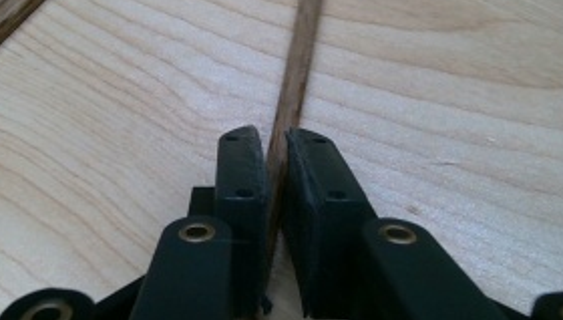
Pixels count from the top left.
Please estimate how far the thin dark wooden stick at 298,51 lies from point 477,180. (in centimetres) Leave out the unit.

6.1

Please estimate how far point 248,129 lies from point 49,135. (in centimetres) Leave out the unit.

6.2

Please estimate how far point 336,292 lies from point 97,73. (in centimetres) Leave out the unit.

9.6

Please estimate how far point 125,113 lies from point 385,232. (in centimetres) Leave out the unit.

8.3

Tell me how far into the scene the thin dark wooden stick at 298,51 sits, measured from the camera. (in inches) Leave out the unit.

5.2

